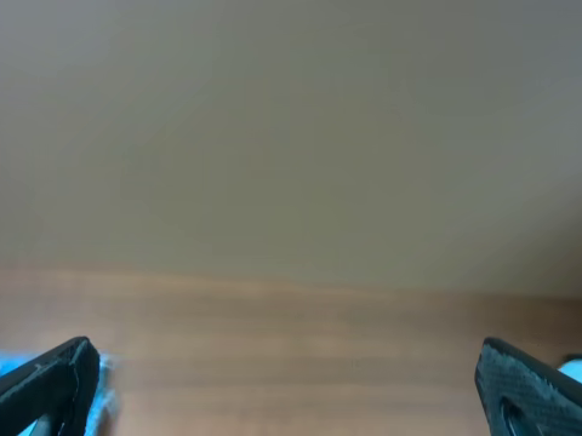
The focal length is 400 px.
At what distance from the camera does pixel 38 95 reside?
54.4 centimetres

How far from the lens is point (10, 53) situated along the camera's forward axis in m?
0.510

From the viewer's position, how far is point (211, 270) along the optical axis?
76.4 centimetres

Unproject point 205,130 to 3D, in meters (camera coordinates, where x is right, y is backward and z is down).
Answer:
(-0.131, -0.601, -0.134)

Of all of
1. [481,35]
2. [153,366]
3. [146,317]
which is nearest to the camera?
[481,35]

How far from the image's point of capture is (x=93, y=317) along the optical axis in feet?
2.122

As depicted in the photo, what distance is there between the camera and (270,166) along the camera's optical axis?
2.128 ft

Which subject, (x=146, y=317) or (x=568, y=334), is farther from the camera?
(x=568, y=334)

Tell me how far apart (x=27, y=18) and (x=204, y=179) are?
1.020 ft

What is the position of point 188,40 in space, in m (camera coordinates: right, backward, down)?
(-0.137, -0.524, -0.238)

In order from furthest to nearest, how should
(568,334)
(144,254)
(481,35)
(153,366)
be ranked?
(568,334), (144,254), (153,366), (481,35)

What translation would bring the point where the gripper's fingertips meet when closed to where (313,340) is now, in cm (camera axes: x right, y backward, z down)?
(4.0, -60.0, 18.4)

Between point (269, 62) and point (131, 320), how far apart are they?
0.469 m

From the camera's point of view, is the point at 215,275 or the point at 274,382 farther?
the point at 215,275

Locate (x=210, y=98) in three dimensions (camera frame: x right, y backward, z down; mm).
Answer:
(-118, -574, -174)

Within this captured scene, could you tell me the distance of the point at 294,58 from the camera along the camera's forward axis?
0.551 meters

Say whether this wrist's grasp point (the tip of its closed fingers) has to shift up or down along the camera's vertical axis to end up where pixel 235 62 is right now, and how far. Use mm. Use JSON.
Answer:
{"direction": "up", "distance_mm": 251}

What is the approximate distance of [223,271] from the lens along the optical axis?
76.9 centimetres

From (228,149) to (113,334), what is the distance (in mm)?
349

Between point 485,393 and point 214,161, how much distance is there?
582 millimetres

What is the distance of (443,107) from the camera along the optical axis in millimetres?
615

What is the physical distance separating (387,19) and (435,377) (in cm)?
57.6

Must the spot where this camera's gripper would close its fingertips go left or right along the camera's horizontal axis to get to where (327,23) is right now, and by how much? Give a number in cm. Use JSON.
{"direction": "right", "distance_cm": 5.0}

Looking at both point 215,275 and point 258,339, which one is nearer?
point 258,339

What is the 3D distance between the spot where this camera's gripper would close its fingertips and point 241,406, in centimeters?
53.4

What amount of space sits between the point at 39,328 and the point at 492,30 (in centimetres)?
80.8

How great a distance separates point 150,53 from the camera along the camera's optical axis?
52.9 cm
